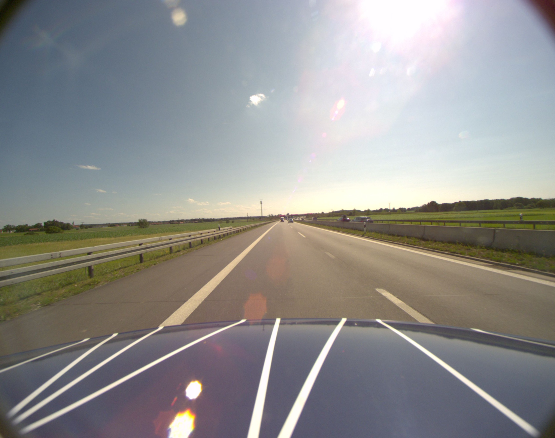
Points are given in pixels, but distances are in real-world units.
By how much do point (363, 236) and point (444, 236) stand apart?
6.39 meters

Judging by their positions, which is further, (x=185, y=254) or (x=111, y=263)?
(x=185, y=254)

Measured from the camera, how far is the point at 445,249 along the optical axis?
850 cm

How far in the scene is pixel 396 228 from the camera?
44.3ft

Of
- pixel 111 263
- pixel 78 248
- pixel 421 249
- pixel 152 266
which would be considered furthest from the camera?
pixel 78 248

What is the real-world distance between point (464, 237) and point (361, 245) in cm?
441

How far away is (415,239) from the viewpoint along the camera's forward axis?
36.7 feet

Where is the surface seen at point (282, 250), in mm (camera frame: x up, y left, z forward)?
(-1529, -206, 10119)

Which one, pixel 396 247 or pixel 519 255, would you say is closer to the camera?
pixel 519 255

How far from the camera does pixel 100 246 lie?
41.6 meters

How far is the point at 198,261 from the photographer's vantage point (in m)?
8.02

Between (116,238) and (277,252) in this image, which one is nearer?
(277,252)

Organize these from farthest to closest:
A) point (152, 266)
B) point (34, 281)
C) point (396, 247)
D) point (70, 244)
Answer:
point (70, 244)
point (396, 247)
point (152, 266)
point (34, 281)

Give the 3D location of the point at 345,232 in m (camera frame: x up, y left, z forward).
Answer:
(-1.15, -6.90, 20.24)

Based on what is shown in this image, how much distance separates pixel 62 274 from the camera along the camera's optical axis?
489 cm

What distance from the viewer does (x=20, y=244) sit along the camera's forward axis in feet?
182

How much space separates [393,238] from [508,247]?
590 cm

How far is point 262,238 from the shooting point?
17.2m

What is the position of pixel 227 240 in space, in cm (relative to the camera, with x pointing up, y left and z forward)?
(-159, 425, 1609)

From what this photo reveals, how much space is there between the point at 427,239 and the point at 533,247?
14.2 ft

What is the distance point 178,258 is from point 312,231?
1601 cm

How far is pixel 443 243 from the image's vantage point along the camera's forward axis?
30.7ft

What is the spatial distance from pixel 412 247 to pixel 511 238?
3.52 meters
